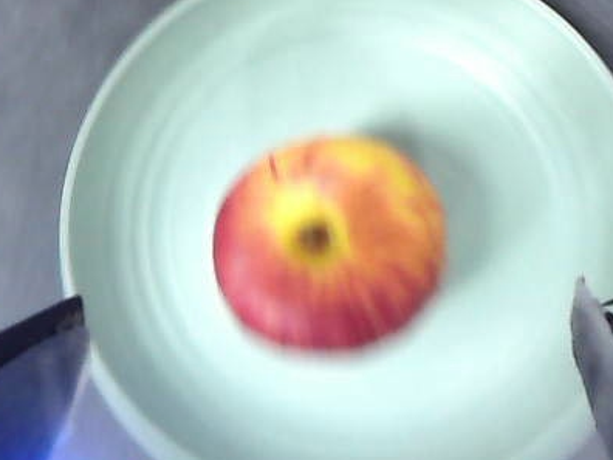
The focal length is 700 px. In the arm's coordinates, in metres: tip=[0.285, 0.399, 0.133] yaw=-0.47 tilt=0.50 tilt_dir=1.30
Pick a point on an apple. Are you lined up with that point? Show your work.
Apple: at (330, 231)
Going straight down, the gripper lands at: (355, 301)
Error right in the picture ~ -0.007 m
Error up in the picture ~ 0.019 m
Picture right, in the arm's axes = (cos(yaw), sin(yaw)) = (cos(-0.47), sin(-0.47)) = (0.892, -0.453)
Picture up, in the arm's axes = (-sin(yaw), cos(yaw)) = (0.453, 0.892)
Move = error right * picture right + error up * picture up = -0.007 * (0.892, -0.453) + 0.019 * (0.453, 0.892) = (0.002, 0.020) m
New position = tip + move = (0.285, 0.399) + (0.002, 0.020) = (0.287, 0.419) m
Length of the move = sqrt(0.002**2 + 0.020**2) = 0.02010 m
Lined up (within 0.02 m)? 0.02010 >= 0.02, so no
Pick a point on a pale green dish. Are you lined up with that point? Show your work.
Pale green dish: at (403, 44)
Going straight down, the gripper lands at: (355, 301)
Error right in the picture ~ 0.012 m
Error up in the picture ~ 0.088 m
Picture right, in the arm's axes = (cos(yaw), sin(yaw)) = (cos(-0.47), sin(-0.47)) = (0.892, -0.453)
Picture up, in the arm's axes = (-sin(yaw), cos(yaw)) = (0.453, 0.892)
Move = error right * picture right + error up * picture up = 0.012 * (0.892, -0.453) + 0.088 * (0.453, 0.892) = (0.051, 0.073) m
New position = tip + move = (0.285, 0.399) + (0.051, 0.073) = (0.336, 0.472) m
Length of the move = sqrt(0.051**2 + 0.073**2) = 0.089 m
Lined up (within 0.02 m)? 0.089 >= 0.02, so no
